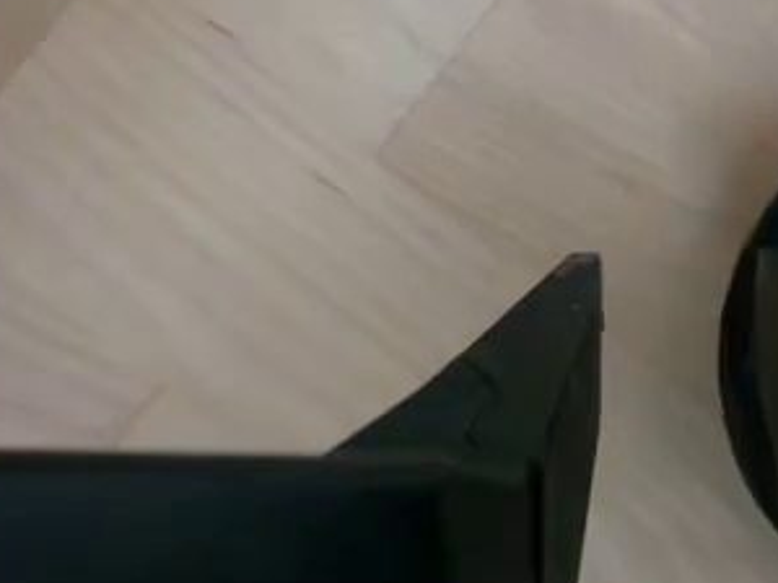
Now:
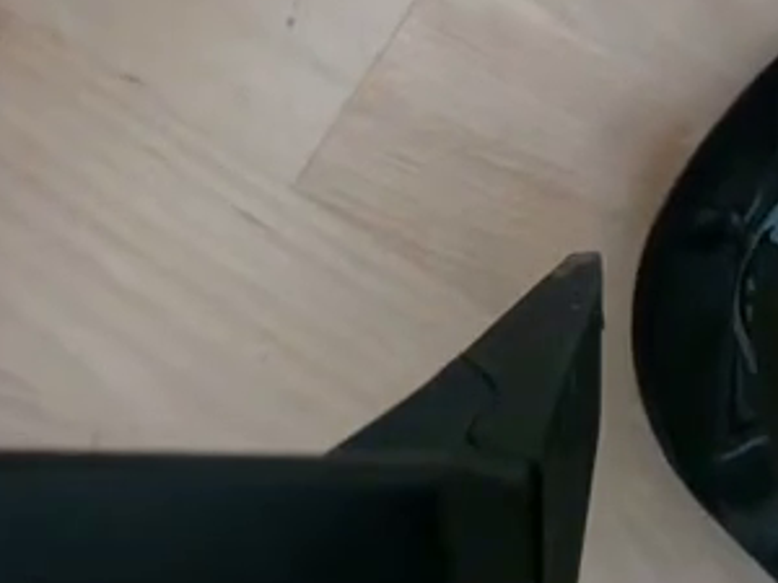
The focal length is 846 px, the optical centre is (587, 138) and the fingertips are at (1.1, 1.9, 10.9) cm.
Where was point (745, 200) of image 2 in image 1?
out of view
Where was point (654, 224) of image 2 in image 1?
[754, 230]
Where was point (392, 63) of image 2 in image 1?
[486, 39]
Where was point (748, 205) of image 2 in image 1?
out of view
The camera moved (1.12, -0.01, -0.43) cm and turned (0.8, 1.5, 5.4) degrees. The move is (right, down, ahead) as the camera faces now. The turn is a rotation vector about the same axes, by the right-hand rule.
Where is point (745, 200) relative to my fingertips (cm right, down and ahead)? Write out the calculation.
In image 1: out of view, so can't triangulate
Depth by eye ~ 13.0 cm
Right of the camera = (x - centre x) * depth / focal length = (745 - 587) * 13.0 / 846 = 2.4 cm
Down from the camera = (y - centre y) * depth / focal length = (200 - 138) * 13.0 / 846 = 1.0 cm
From the fingertips = (right, down, depth) - fingertips = (2.4, 1.0, 13.0) - (1.1, 1.9, 10.9) = (1.3, -0.9, 2.1) cm
If I closed now, would that point be between the fingertips? no
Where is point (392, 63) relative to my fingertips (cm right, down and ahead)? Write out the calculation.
In image 1: (486, 39)
Lens distortion: small
Without the rotation = (486, 39) rotated by (-0.8, -1.5, -5.4) degrees = (455, 62)
Shift in x = 455 - 392 = 63 px
Pixels from centre = 455 - 587 = -132 px
Depth = (focal length * move right - pixels from centre * move ahead) / shift = (846 * 1.12 - (-132) * (-0.43)) / 63 = (947.52 - 56.76) / 63 = 890.76 / 63 = 14.1 cm
Right of the camera = (x - centre x) * depth / focal length = (392 - 587) * 14.1 / 846 = -3.2 cm
Down from the camera = (y - centre y) * depth / focal length = (63 - 138) * 14.1 / 846 = -1.2 cm
From the fingertips = (right, down, depth) - fingertips = (-3.2, -1.2, 14.1) - (1.1, 1.9, 10.9) = (-4.3, -3.1, 3.2) cm
If I closed now, would that point be between the fingertips? no
